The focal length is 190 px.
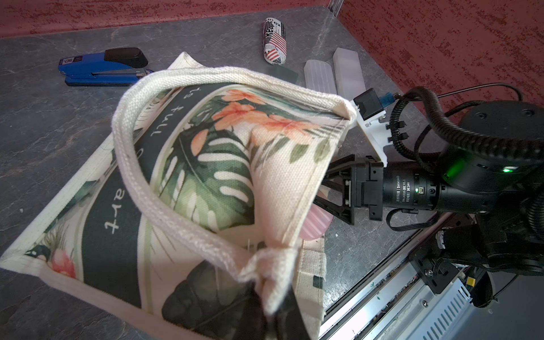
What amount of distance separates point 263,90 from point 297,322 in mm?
145

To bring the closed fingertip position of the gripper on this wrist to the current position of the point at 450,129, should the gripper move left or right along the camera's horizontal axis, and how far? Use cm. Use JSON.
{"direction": "right", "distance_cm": 14.7}

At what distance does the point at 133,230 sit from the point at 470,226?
483 mm

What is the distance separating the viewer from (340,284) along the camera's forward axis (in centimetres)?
32.3

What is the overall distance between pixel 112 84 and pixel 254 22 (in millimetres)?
415

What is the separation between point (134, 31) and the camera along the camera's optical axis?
463 millimetres

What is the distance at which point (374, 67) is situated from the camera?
1.997ft

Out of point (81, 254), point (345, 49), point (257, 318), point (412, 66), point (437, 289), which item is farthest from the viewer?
point (412, 66)

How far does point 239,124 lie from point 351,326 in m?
0.348

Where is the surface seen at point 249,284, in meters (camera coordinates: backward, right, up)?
(-0.080, -0.009, -0.045)

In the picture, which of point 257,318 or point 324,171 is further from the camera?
point 324,171

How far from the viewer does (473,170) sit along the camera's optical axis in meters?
0.168

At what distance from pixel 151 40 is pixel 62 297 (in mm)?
497

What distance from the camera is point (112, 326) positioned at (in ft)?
0.801

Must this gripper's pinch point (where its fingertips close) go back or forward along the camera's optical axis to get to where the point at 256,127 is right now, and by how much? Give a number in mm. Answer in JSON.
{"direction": "forward", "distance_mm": 20}

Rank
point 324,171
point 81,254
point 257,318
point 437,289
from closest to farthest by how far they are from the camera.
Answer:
point 257,318 → point 324,171 → point 81,254 → point 437,289

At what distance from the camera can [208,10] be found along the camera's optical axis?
0.552m

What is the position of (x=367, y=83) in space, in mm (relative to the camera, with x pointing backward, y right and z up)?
(-568, 291, 238)

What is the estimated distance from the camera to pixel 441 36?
0.526m

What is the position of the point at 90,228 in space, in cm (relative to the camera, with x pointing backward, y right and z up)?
(-12.5, -11.8, -3.7)

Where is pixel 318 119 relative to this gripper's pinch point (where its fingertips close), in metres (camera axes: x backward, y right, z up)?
(-0.030, 0.032, 0.081)

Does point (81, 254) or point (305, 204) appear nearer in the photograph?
point (305, 204)

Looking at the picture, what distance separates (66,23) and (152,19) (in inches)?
7.07

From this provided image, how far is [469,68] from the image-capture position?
0.500 meters

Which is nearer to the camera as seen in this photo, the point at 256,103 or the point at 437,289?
the point at 256,103

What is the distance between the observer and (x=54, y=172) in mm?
304

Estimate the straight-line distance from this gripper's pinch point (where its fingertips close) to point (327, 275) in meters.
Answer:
0.275
